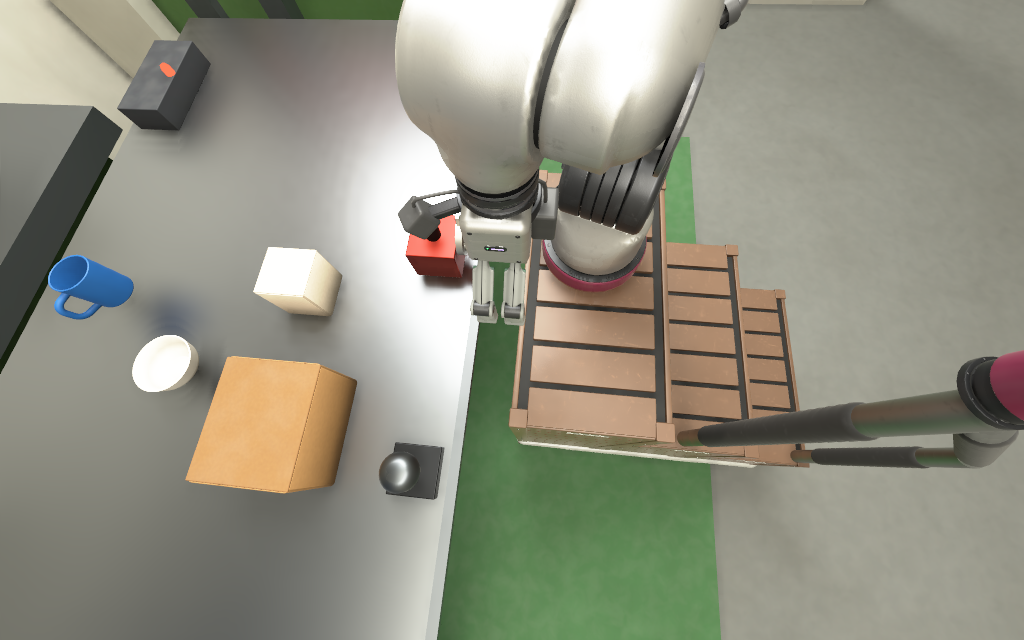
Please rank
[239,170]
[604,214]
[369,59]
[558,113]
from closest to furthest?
[558,113] → [604,214] → [239,170] → [369,59]

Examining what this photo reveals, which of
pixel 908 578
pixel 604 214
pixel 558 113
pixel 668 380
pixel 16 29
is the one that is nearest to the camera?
pixel 558 113

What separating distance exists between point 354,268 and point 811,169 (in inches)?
79.52

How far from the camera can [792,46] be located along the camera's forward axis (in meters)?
2.006

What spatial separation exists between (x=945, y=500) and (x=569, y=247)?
1689 mm

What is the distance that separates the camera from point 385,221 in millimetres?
814

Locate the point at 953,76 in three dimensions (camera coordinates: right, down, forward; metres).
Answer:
(2.145, -1.183, 1.887)

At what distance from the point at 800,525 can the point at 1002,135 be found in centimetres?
203.0

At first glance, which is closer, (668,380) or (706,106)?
(668,380)

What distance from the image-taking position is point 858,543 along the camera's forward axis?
4.189ft

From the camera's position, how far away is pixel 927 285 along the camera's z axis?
1551 mm

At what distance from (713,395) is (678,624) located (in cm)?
88.3

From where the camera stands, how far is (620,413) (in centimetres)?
61.6

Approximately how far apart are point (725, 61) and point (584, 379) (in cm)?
220.1

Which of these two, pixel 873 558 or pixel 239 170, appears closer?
pixel 239 170

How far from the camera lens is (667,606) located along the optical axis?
123.8 centimetres

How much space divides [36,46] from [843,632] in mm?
3522

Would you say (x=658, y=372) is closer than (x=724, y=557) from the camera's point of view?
Yes

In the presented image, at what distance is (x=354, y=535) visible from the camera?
24.47 inches

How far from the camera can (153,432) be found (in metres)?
0.694

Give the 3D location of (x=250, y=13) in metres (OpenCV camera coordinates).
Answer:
(-1.070, -1.254, 1.589)

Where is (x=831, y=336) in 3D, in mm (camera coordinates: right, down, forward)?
(1238, 64, 1505)

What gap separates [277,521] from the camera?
24.98 inches
